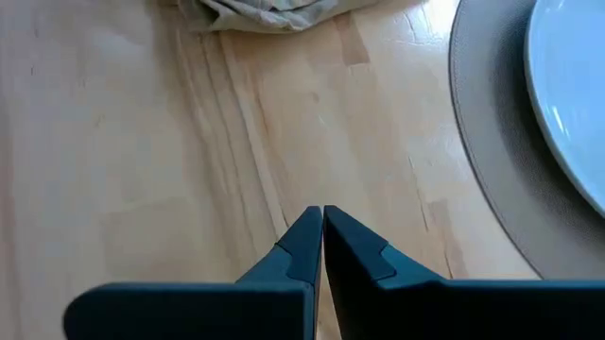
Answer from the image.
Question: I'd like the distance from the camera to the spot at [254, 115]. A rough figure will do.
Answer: 19 cm

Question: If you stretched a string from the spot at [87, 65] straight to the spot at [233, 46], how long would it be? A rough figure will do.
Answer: 8 cm

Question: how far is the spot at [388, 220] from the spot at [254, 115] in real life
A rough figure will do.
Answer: 10 cm

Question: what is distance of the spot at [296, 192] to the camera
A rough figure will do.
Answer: 18 cm

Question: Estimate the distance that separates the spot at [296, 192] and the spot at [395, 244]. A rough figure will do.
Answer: 7 cm

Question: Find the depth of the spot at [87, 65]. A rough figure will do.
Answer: 17 cm

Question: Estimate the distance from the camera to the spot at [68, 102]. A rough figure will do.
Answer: 17 cm

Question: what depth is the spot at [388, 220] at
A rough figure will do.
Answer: 19 cm

